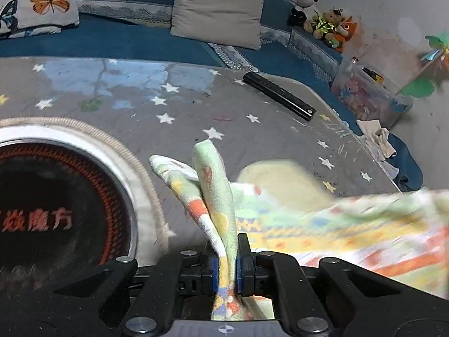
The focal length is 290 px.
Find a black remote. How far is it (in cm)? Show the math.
Pixel: (265, 86)
Edge pixels: (245, 73), (313, 116)
Apparent span = sqrt((313 - 245)**2 + (116 - 73)**2) = 80 px
Real span ~ 16.2 cm
Depth = focal length * real span / apparent span = 290 * 16.2 / 80 = 58.7 cm
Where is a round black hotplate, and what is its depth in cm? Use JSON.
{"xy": [28, 215], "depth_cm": 23.2}
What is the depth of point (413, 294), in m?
0.07
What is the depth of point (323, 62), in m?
1.71
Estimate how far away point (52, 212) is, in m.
0.24
